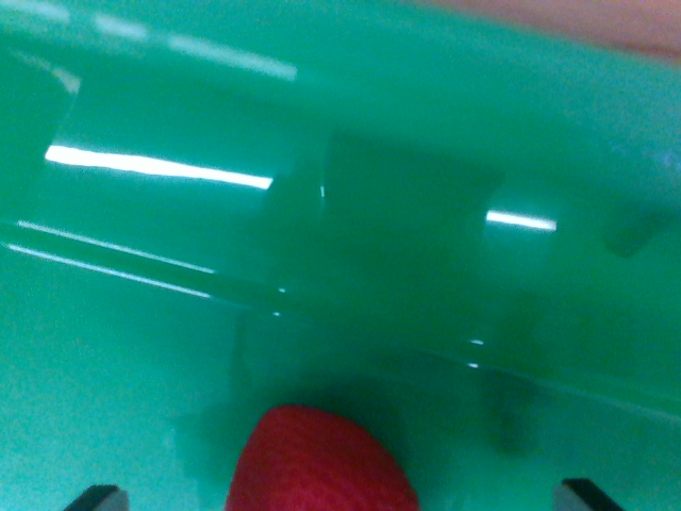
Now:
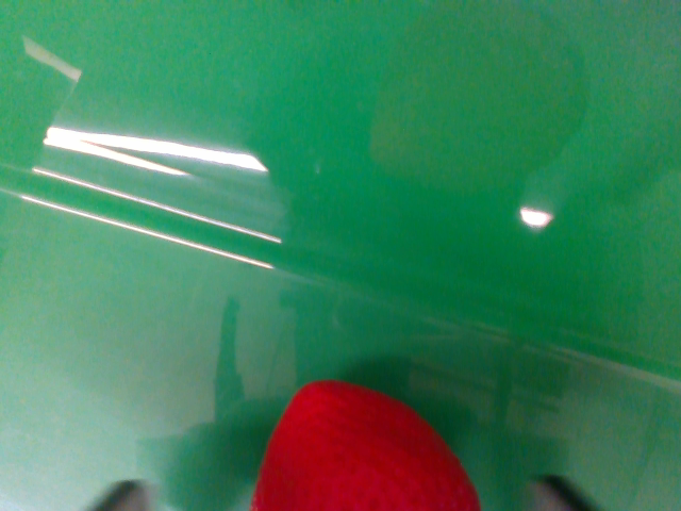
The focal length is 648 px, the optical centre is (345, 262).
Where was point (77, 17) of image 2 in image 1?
[54, 86]
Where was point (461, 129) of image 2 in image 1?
[401, 176]
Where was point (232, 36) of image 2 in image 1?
[194, 99]
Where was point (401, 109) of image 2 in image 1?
[348, 160]
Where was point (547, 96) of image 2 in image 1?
[477, 145]
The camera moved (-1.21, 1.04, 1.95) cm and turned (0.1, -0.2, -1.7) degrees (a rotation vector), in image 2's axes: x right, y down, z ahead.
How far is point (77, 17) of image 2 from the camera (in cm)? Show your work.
Same point in image 1: (54, 86)
Lens distortion: small
Without the rotation = (54, 86) rotated by (-0.1, 0.2, 1.7) degrees = (62, 79)
Disparity in y = 79 − 17 = 62 px
Pixels from centre = 79 − 262 = -183 px
Depth = (focal length × move down − pixels from centre × move ahead) / disparity = (648 × 1.04 − (-183) × 1.95) / 62 = (673.92 − (-356.85)) / 62 = 1030.77 / 62 = 16.6 cm
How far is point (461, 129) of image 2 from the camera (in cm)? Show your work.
Same point in image 1: (401, 176)
Lens distortion: small
Without the rotation = (401, 176) rotated by (-0.1, 0.2, 1.7) degrees = (406, 179)
Disparity in x = 406 − 461 = -55 px
Pixels from centre = 406 − 345 = 61 px
Depth = (focal length × move right − pixels from centre × move ahead) / disparity = (648 × (-1.21) − 61 × 1.95) / (-55) = (-784.08 − 118.95) / (-55) = -903.03 / (-55) = 16.4 cm
